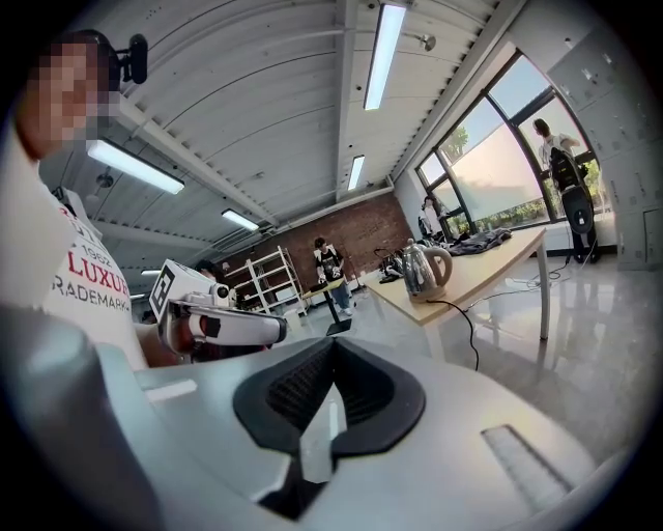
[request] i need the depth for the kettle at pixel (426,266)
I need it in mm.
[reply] 517 mm
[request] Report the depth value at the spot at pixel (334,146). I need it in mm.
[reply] 2358 mm
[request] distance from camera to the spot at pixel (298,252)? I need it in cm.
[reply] 444.4 cm
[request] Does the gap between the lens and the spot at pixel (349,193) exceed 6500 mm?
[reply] no
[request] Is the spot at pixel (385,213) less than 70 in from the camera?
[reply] no
